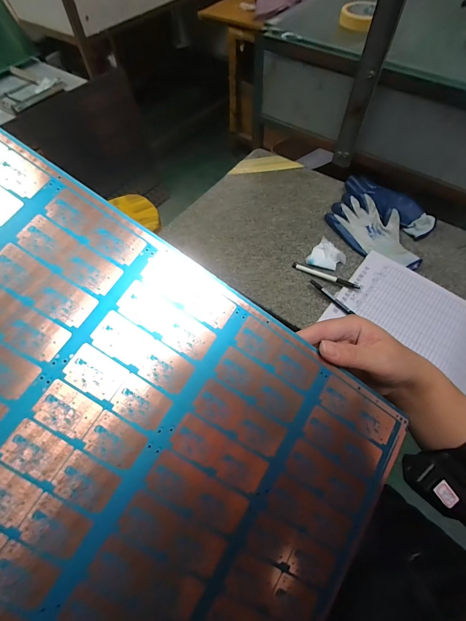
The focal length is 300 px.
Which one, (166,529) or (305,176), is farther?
(305,176)

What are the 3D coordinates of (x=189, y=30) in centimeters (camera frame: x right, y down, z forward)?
(-25.0, -160.3, 174.0)

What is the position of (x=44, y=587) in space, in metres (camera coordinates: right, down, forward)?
(-0.113, 0.166, 0.183)

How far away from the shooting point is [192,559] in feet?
0.678

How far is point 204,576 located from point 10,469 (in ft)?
0.478

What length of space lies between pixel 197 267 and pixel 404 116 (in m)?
0.632

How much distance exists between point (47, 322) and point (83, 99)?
1171mm

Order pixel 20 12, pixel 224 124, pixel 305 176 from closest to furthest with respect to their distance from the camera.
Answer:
pixel 305 176 → pixel 20 12 → pixel 224 124

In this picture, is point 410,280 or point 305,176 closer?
point 410,280

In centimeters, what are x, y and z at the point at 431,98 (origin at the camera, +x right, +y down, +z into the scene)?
(35.9, -38.4, 55.0)

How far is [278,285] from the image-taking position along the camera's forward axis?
1.939 ft

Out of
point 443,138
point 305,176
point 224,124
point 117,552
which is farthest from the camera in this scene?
point 224,124

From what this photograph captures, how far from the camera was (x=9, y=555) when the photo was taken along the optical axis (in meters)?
0.182

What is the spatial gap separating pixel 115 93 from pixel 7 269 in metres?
1.201

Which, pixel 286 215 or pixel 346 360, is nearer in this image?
pixel 346 360

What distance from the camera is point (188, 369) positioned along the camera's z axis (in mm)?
229

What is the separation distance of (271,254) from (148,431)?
48.4 centimetres

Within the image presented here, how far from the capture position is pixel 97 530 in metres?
0.195

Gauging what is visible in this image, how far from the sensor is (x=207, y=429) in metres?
0.223

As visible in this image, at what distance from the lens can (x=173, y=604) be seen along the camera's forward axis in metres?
0.199

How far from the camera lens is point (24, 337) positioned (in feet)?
0.681

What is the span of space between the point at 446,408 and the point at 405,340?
260mm

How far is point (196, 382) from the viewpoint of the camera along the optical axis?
228 millimetres
